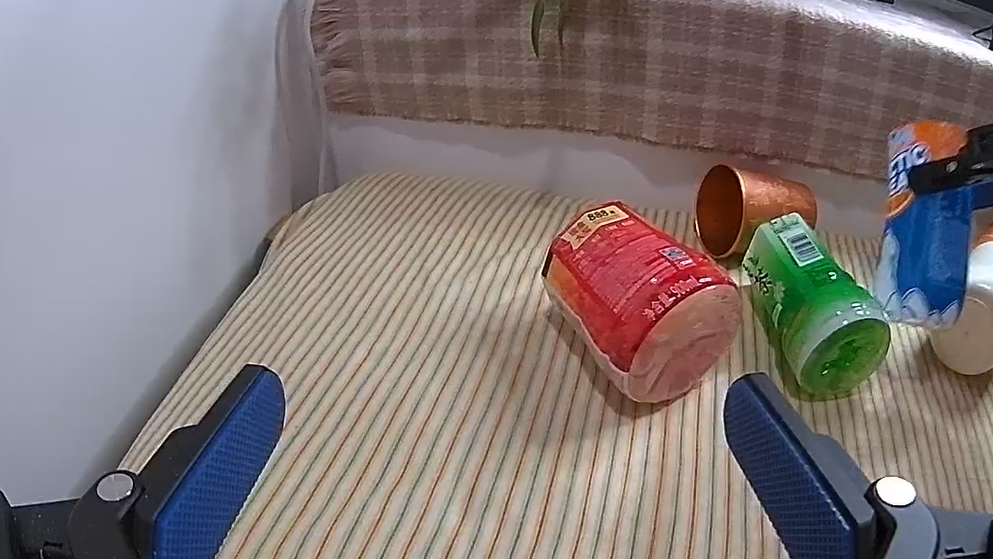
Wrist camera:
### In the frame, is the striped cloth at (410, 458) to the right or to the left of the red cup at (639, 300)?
left

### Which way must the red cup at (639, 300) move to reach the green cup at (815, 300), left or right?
right

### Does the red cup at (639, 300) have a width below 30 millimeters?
no

